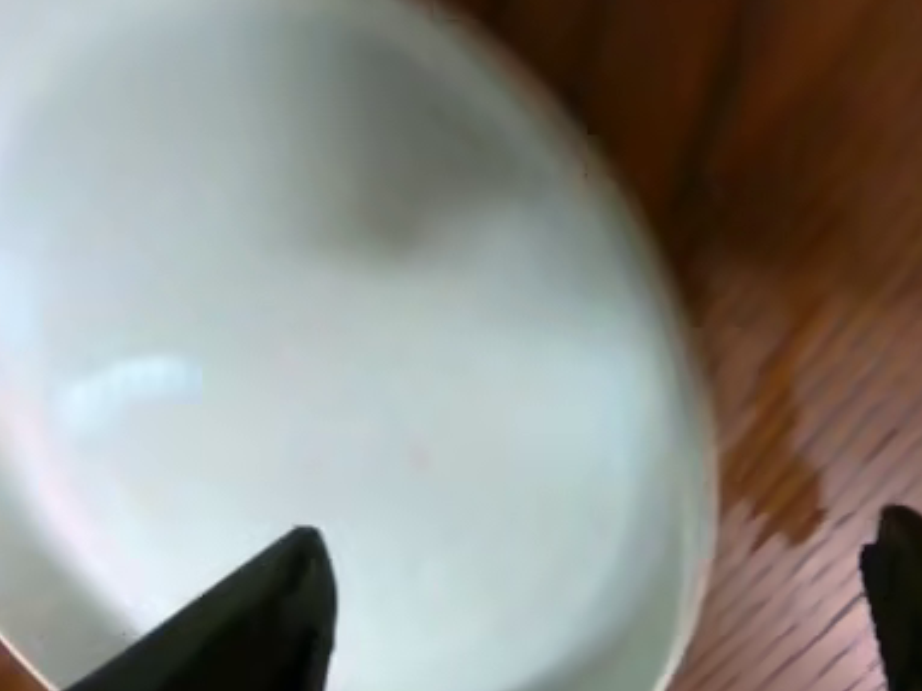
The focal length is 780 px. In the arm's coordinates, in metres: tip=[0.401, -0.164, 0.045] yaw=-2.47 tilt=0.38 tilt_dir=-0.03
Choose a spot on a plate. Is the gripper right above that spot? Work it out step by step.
Plate: pixel (316, 381)
Where the gripper would land: (658, 447)
Offset right in the image ≈ -0.065 m
Offset up in the image ≈ 0.008 m
Image right, in the arm's axes = (cos(yaw), sin(yaw)) = (cos(-2.47), sin(-2.47)) = (-0.783, -0.622)
Image up, in the arm's axes = (-sin(yaw), cos(yaw)) = (0.622, -0.783)
Move = offset right * image right + offset up * image up = -0.065 * (-0.783, -0.622) + 0.008 * (0.622, -0.783) = (0.056, 0.034) m
Goal = tip + move = (0.401, -0.164) + (0.056, 0.034) = (0.457, -0.130) m
Distance to move = sqrt(0.056^2 + 0.034^2) = 0.066 m
Lined up (within 0.02 m)? 0.066 >= 0.02, so no
